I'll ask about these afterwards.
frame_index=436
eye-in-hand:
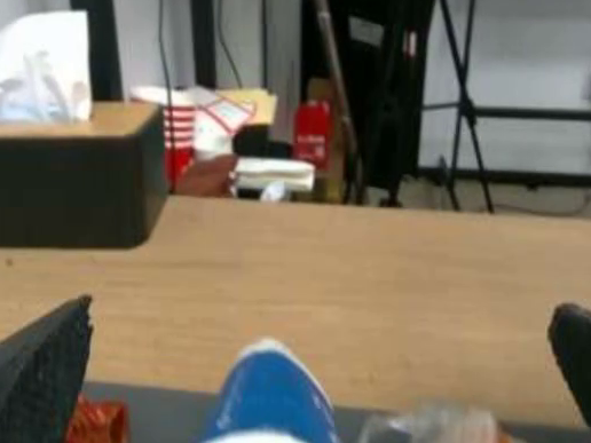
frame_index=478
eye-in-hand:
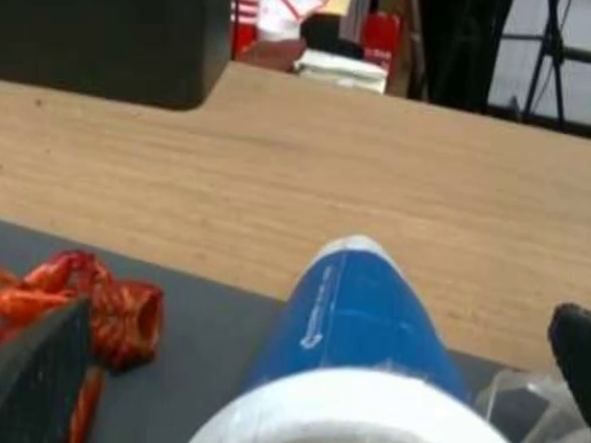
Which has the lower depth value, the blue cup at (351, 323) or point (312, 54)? blue cup at (351, 323)
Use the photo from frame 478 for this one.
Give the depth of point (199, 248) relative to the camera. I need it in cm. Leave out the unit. 29.7
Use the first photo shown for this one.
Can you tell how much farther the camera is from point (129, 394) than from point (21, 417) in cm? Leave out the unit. 25.0
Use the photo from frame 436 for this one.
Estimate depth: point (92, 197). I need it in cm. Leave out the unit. 47.0
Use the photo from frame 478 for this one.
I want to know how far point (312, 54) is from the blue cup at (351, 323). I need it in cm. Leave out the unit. 85.4
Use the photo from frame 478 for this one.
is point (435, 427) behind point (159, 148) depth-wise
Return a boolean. false
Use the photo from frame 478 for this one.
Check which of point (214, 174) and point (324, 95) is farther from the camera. point (324, 95)
